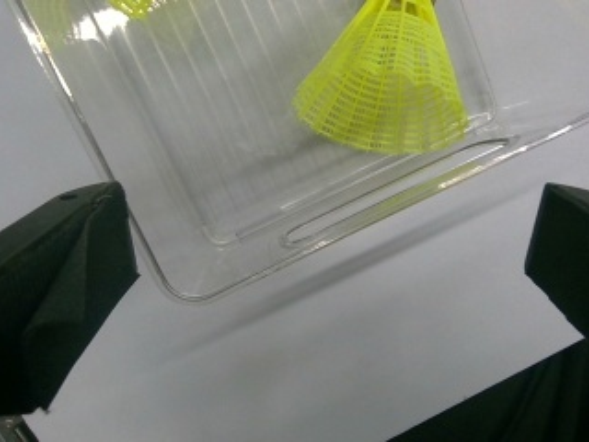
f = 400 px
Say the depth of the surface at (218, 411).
196 millimeters.
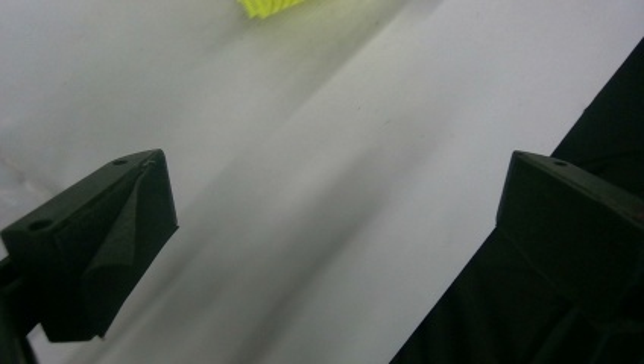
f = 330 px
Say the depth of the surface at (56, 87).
100 millimeters.
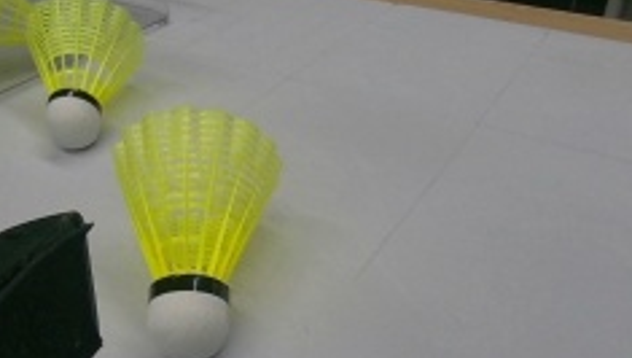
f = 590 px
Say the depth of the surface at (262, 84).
352 millimeters.
